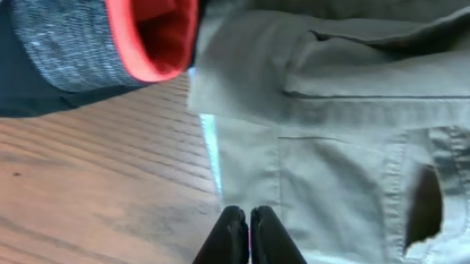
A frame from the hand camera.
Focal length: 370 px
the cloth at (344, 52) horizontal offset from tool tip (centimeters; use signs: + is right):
5.4
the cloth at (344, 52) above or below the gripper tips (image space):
above
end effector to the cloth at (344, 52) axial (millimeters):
124
